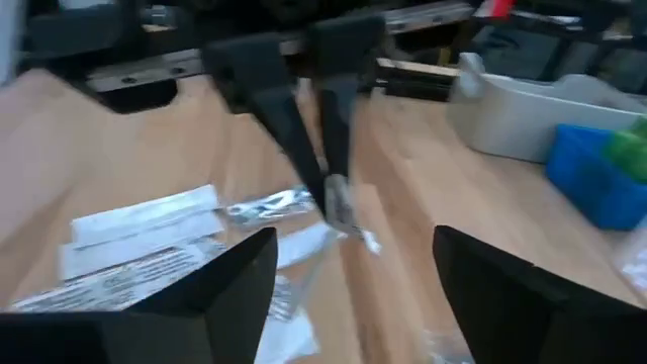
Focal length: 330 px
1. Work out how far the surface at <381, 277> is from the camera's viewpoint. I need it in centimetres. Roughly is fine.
From where the picture was taken, the surface at <381, 277> is about 22 centimeters away.
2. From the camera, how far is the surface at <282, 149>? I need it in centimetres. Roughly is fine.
By my estimate, the surface at <282, 149> is 13 centimeters from the camera.
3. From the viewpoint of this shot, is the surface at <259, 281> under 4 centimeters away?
no
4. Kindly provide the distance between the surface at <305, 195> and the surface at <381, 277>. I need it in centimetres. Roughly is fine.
The segment joining the surface at <305, 195> and the surface at <381, 277> has a length of 9 centimeters.
